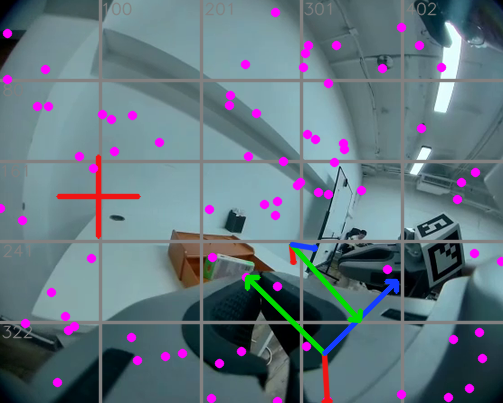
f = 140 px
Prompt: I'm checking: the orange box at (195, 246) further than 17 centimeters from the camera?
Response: Yes

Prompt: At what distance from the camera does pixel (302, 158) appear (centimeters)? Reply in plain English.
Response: Roughly 125.8 centimeters from the viewpoint.

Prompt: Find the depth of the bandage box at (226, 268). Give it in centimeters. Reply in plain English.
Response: That's 33.5 centimeters.

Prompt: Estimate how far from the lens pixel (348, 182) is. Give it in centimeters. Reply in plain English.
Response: Maybe 276.0 centimeters.

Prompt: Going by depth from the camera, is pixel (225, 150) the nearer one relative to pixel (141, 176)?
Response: No

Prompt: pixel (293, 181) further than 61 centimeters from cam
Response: Yes

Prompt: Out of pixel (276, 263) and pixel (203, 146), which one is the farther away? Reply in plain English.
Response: Pixel (203, 146), by depth.

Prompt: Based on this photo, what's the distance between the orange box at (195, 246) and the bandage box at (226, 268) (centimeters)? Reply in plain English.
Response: The distance is about 12.8 centimeters.

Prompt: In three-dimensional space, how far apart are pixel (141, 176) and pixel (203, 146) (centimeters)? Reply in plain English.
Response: About 39.5 centimeters apart.

